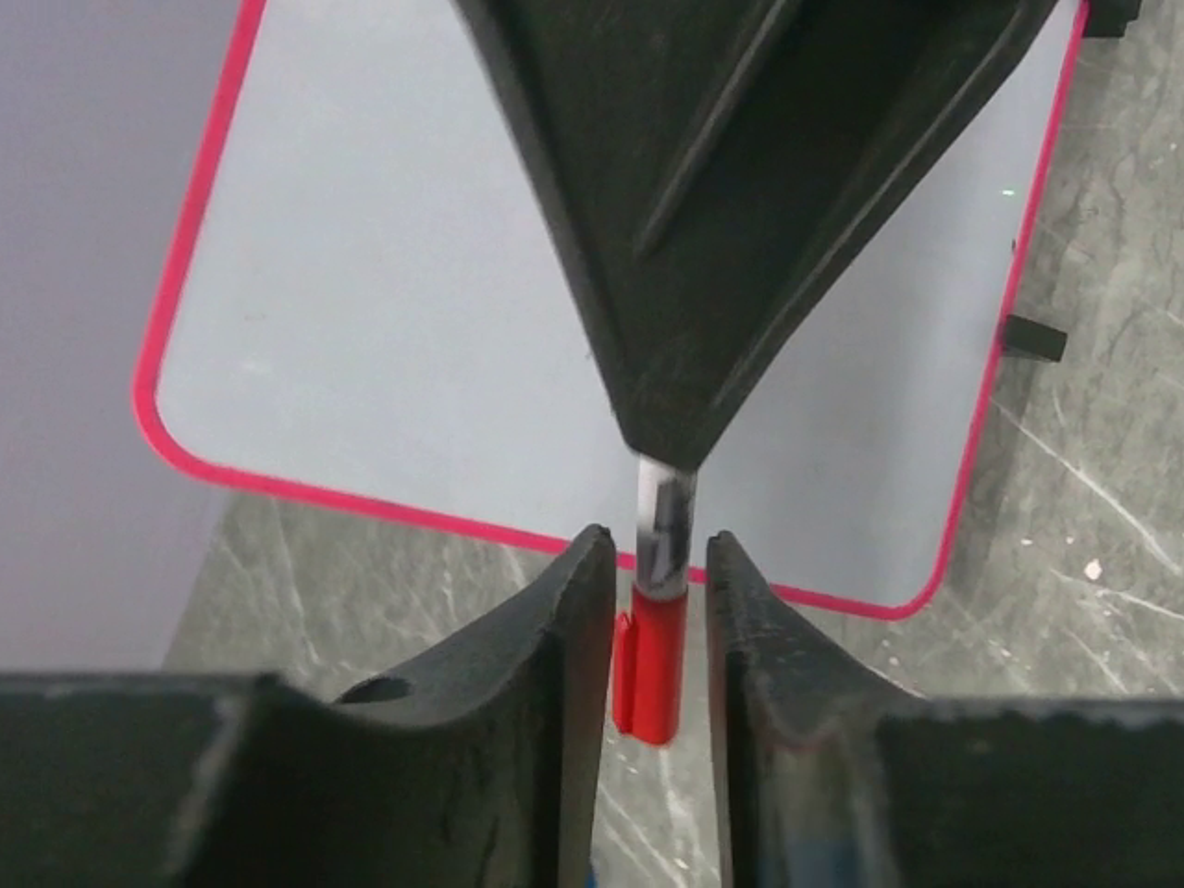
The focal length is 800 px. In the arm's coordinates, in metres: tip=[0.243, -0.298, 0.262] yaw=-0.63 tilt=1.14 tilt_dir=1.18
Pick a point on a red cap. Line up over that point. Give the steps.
Red cap: pixel (648, 629)
Spot straight below the gripper: (660, 542)
Gap right in the image ≈ -0.005 m
Gap up in the image ≈ -0.016 m
Image right, in the arm's axes = (cos(yaw), sin(yaw)) = (cos(-0.63), sin(-0.63)) = (0.808, -0.589)
Image up, in the arm's axes = (-sin(yaw), cos(yaw)) = (0.589, 0.808)
Move = gap right · image right + gap up · image up = -0.005 · (0.808, -0.589) + (-0.016) · (0.589, 0.808) = (-0.013, -0.010) m
Goal = tip + move = (0.243, -0.298) + (-0.013, -0.010) = (0.230, -0.308) m
Length of the move = √((-0.013)² + (-0.010)²) = 0.016 m
Already lined up (within 0.02 m)? 0.016 < 0.02, so yes
